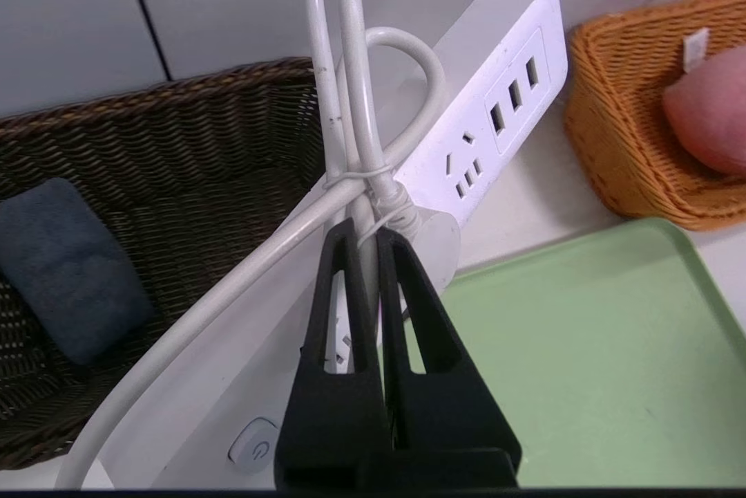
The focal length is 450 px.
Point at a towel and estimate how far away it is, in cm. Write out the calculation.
Pixel: (63, 266)
Edges: (15, 196), (120, 337)
Span in pixels = √((120 - 15)² + (337 - 196)²) = 176 px
True span ≈ 11.4 cm
Distance from the camera = focal length · true span / span in pixels = 450 · 11.4 / 176 = 29.1 cm
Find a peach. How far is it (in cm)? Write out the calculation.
Pixel: (723, 110)
Edges: (716, 54), (716, 170)
Span in pixels = 170 - 54 = 116 px
True span ≈ 11.0 cm
Distance from the camera = focal length · true span / span in pixels = 450 · 11.0 / 116 = 42.7 cm
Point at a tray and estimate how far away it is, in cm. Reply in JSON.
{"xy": [612, 360], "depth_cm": 37.6}
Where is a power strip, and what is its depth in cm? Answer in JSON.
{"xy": [489, 117], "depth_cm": 20.6}
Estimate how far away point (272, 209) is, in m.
0.380
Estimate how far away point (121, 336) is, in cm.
30.5
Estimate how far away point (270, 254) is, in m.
0.159
